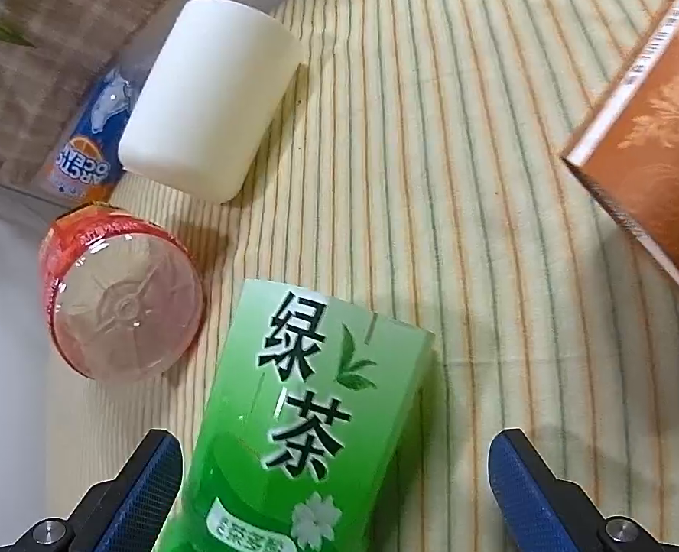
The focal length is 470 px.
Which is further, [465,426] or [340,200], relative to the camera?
[340,200]

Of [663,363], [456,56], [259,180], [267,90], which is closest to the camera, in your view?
[663,363]

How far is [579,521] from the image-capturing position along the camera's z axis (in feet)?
0.232

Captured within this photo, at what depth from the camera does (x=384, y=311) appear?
0.165 metres

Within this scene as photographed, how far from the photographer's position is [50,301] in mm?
183

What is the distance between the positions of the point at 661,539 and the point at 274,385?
4.35 inches

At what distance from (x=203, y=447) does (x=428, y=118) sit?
0.143 metres

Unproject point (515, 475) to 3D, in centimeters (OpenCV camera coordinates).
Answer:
(3.9, 4.4, 9.3)

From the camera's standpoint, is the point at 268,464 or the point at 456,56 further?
the point at 456,56

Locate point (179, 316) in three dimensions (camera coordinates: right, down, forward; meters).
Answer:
(-0.080, 0.019, 0.226)

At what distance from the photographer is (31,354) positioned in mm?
461

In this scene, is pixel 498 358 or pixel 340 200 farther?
pixel 340 200

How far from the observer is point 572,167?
0.291 feet

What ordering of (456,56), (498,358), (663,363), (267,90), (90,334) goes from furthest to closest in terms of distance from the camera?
1. (267,90)
2. (90,334)
3. (456,56)
4. (498,358)
5. (663,363)

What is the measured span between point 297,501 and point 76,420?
1.027 ft

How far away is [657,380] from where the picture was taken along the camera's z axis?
0.330ft

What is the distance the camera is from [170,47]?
8.11 inches

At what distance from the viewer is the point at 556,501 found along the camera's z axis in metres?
0.078

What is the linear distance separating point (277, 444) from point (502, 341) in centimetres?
7.2

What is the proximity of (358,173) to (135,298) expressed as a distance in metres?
0.119

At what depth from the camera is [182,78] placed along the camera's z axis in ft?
0.654

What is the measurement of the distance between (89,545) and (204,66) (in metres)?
0.199

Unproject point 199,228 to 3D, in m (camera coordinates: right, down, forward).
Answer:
(-0.081, -0.029, 0.266)
